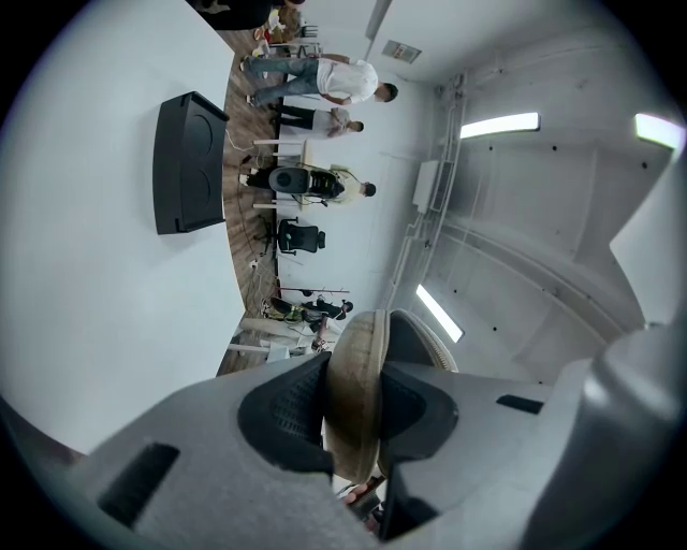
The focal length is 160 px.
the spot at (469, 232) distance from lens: 88in
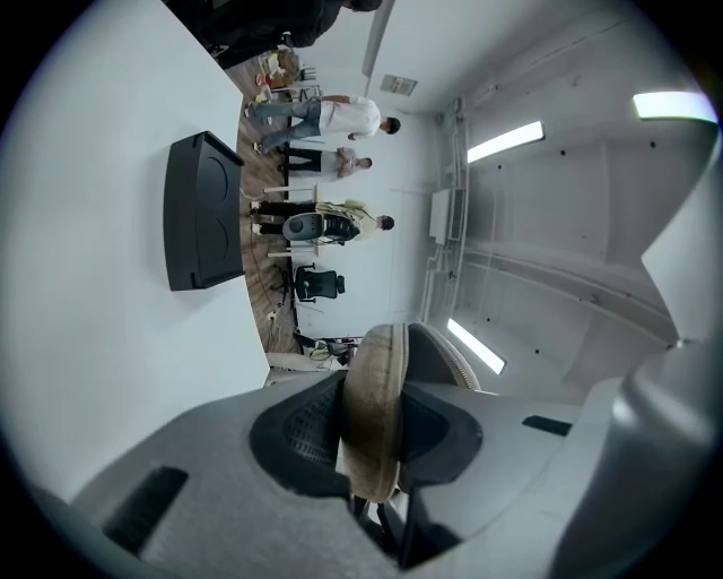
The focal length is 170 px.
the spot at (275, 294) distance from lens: 99in
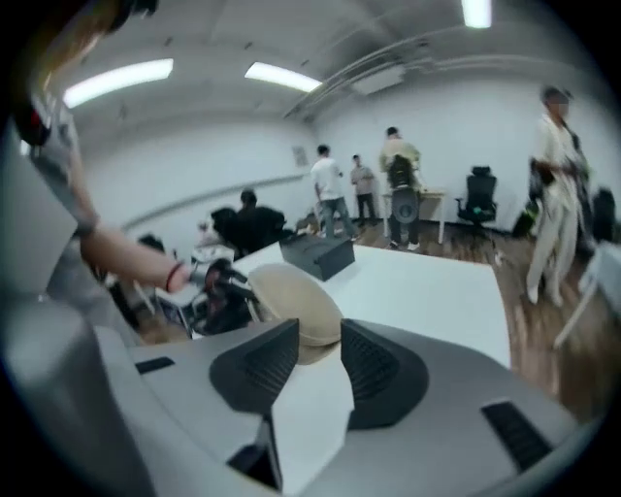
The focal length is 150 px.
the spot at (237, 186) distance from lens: 103in
